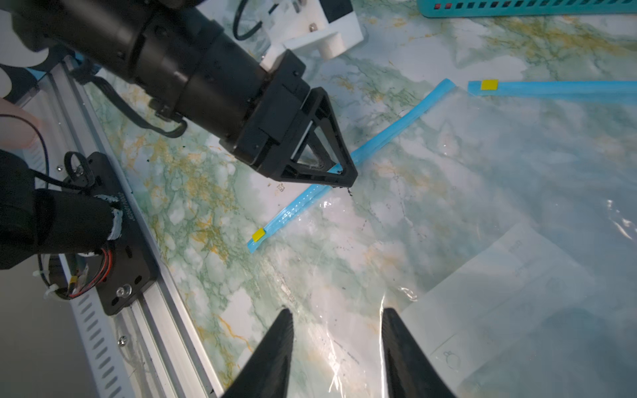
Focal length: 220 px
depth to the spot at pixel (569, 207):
19 centimetres
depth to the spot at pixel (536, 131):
21 centimetres
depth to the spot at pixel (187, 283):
24 centimetres
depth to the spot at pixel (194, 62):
12 centimetres
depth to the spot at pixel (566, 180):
20 centimetres
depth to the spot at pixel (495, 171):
21 centimetres
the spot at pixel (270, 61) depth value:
14 centimetres
